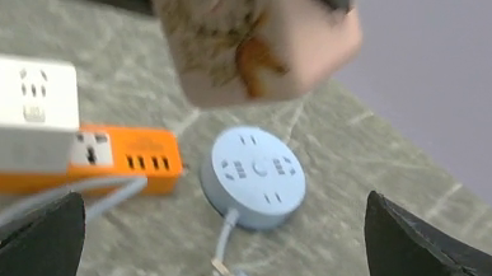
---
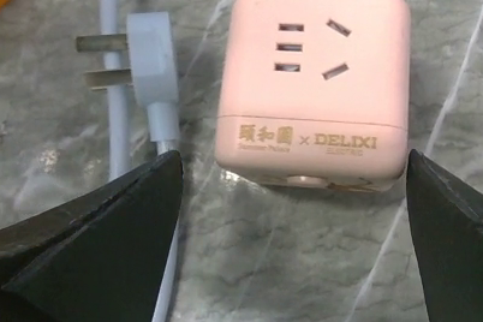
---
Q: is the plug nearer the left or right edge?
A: Right
